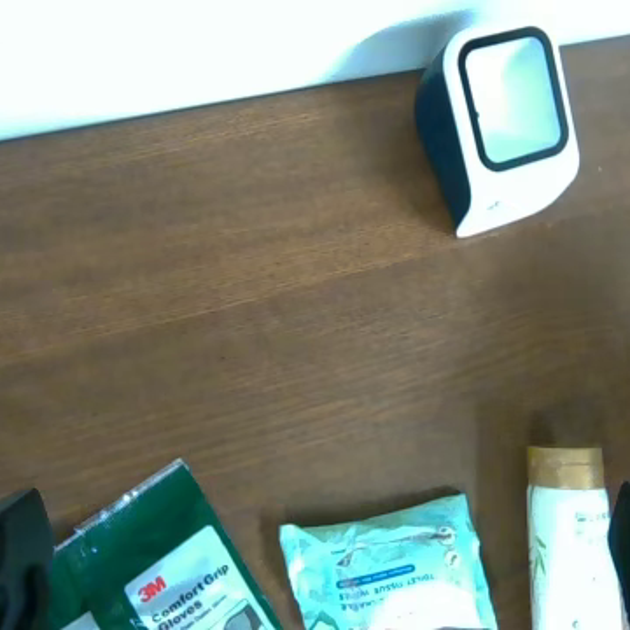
- To help a person at the camera spot the pack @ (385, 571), should I tell them it's left or right of the white tube?
- left
- Someone faces the lens and wants the pack. Starting from the white tube, which way should they reach, their left or right?
- right
